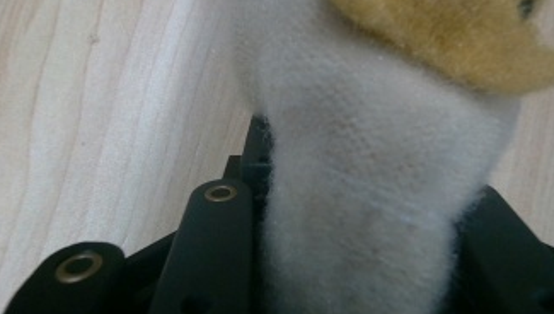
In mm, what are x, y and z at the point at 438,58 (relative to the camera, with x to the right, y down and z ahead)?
(30, -18, 66)

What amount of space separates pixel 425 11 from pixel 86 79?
0.398 ft

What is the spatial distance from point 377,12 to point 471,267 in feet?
0.157

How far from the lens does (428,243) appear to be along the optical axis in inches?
2.57

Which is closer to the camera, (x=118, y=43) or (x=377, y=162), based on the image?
(x=377, y=162)

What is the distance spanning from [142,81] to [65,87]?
0.090ft

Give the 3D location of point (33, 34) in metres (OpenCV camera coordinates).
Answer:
(-0.091, -0.046, 0.141)

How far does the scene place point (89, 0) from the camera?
144mm

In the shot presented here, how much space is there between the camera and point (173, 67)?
13.9cm

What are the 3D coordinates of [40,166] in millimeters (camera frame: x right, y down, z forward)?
(-82, 3, 132)

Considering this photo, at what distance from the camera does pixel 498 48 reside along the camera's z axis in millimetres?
65

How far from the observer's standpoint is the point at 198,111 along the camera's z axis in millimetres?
136

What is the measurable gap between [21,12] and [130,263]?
125 millimetres

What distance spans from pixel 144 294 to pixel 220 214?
2.0cm

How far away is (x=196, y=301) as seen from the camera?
5.5cm

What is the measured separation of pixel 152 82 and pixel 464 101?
0.359 feet

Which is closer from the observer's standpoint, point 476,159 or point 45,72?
point 476,159

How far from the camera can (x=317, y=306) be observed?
0.069 metres

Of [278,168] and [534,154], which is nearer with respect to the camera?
[278,168]

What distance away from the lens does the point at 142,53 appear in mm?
140

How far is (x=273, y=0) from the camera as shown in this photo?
7.5 cm
